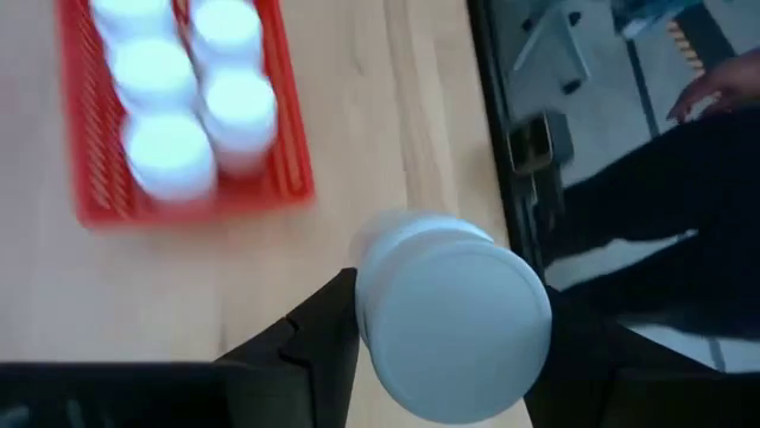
Is the white cap @ (168,146)'s width under 0.06m? Return JSON.
Answer:
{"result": true}
